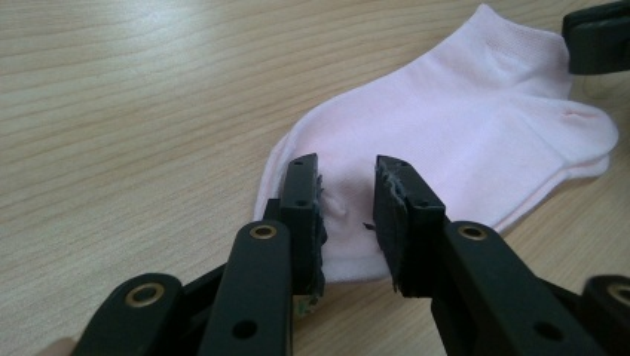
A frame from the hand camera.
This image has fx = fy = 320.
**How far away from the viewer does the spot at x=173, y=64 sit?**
approximately 132 millimetres

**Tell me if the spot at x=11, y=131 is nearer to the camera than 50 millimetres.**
no

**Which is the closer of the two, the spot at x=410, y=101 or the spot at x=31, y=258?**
the spot at x=31, y=258

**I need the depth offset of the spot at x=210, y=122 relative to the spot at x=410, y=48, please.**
approximately -55 millimetres

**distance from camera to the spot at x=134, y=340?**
approximately 49 millimetres

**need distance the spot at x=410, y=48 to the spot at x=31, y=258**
approximately 184 millimetres

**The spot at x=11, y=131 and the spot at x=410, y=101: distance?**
approximately 147 millimetres

